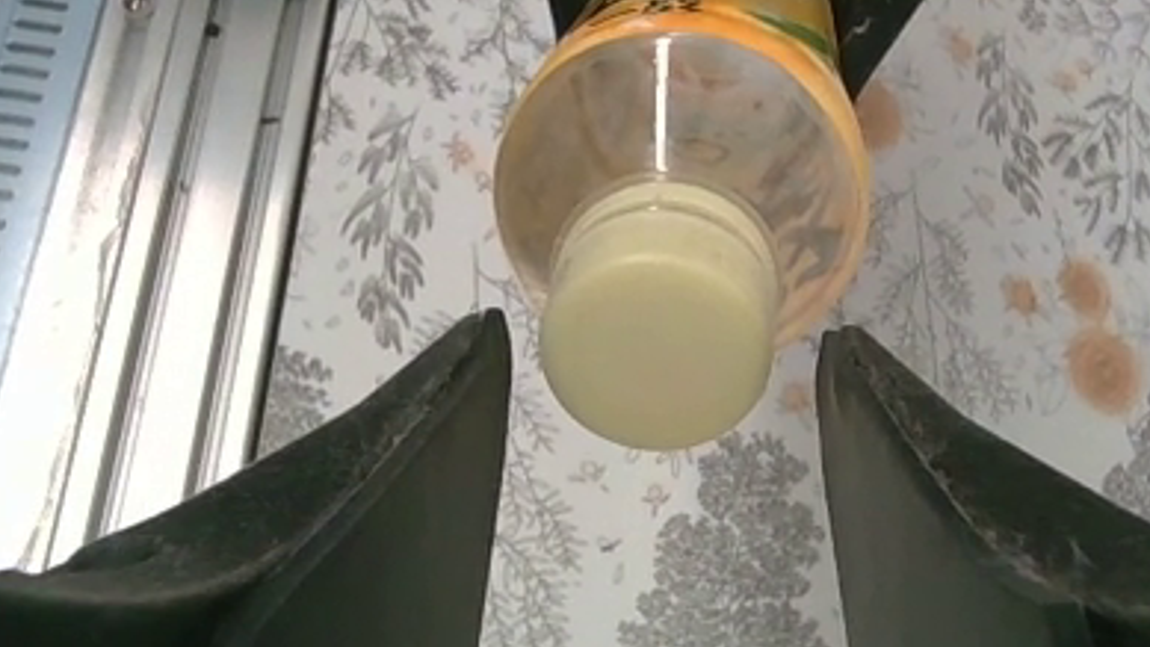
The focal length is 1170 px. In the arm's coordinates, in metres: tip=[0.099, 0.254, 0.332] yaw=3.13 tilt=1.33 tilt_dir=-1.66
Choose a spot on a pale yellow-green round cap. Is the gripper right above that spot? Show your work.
Pale yellow-green round cap: at (660, 338)
Where the gripper would land: (660, 348)
Gap right in the image: about -0.002 m
Gap up in the image: about 0.000 m
Image right, in the arm's axes = (cos(yaw), sin(yaw)) = (cos(3.13), sin(3.13)) = (-1.000, 0.012)
Image up, in the arm's axes = (-sin(yaw), cos(yaw)) = (-0.012, -1.000)
Move = gap right * image right + gap up * image up = -0.002 * (-1.000, 0.012) + 0.000 * (-0.012, -1.000) = (0.002, 0.000) m
Goal = tip + move = (0.099, 0.254) + (0.002, 0.000) = (0.101, 0.254) m
Distance to move = sqrt(0.002^2 + 0.000^2) = 0.002 m
Lined up (within 0.02 m)? 0.002 < 0.02, so yes
